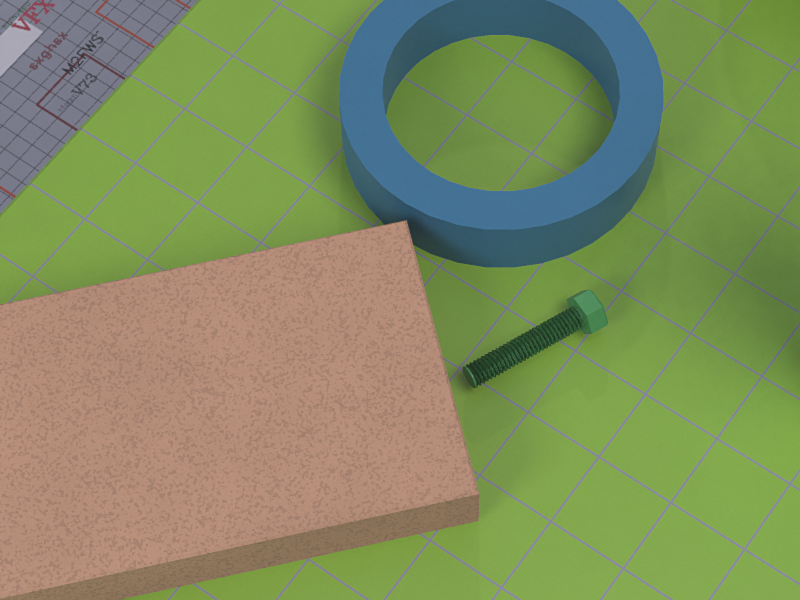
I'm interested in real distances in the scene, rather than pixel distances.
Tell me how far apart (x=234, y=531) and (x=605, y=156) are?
0.17 m

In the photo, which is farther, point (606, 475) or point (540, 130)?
point (540, 130)

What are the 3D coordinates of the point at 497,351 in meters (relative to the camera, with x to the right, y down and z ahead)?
(0.030, 0.016, 0.693)

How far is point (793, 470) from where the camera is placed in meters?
0.68

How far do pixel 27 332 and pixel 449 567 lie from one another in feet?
0.48

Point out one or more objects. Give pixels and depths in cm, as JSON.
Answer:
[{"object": "bolt", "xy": [540, 337], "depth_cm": 69.5}]

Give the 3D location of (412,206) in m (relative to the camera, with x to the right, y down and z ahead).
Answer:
(0.004, -0.029, 0.701)

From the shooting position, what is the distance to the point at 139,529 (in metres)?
0.65

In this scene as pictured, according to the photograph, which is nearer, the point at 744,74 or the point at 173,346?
the point at 173,346

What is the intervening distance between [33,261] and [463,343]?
141mm

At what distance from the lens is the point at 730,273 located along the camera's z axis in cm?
71.4

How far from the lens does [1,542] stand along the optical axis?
2.140ft

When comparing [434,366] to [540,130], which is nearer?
[434,366]

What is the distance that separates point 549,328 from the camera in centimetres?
69.6

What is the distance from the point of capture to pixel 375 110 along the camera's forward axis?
71.8cm

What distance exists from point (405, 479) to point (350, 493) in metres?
0.02

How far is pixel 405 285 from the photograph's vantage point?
2.262ft

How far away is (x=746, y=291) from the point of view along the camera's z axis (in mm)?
711
